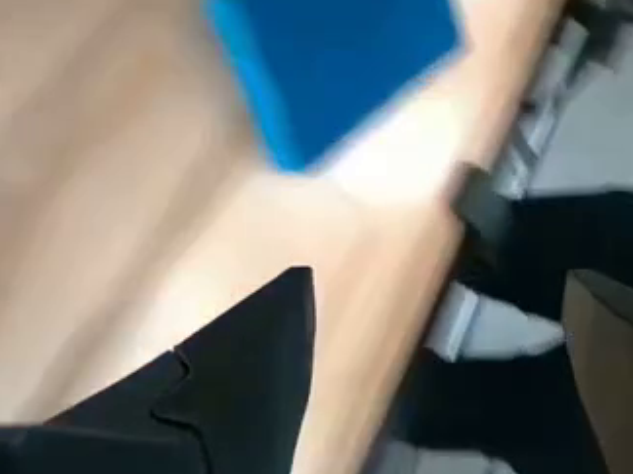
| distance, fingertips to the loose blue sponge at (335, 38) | 14.3 cm |
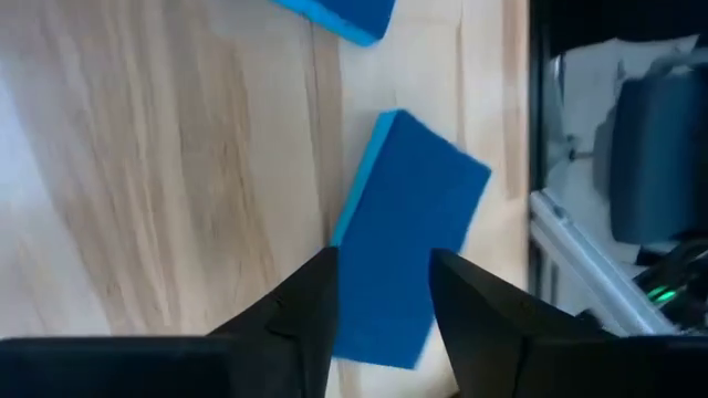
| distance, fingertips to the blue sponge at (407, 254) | 4.4 cm |
